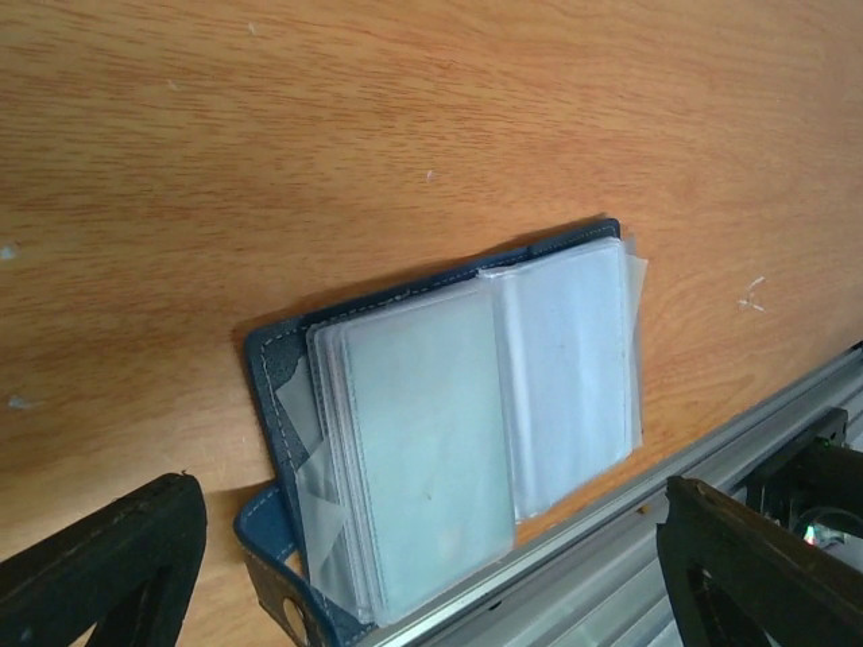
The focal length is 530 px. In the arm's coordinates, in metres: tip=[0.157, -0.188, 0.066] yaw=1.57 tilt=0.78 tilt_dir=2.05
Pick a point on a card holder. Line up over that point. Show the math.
Card holder: at (277, 353)
Where the gripper would land: (299, 432)
Gap right in the picture: about -0.004 m
Gap up in the picture: about 0.020 m
Picture right, in the arm's axes = (cos(yaw), sin(yaw)) = (cos(1.57), sin(1.57)) = (0.001, 1.000)
Picture up, in the arm's axes = (-sin(yaw), cos(yaw)) = (-1.000, 0.001)
Move = gap right * picture right + gap up * picture up = -0.004 * (0.001, 1.000) + 0.020 * (-1.000, 0.001) = (-0.020, -0.004) m
New position = tip + move = (0.157, -0.188) + (-0.020, -0.004) = (0.137, -0.192) m
Distance to move = sqrt((-0.020)^2 + (-0.004)^2) = 0.02040 m
Lined up already (within 0.02 m)? 0.02040 >= 0.02, so no
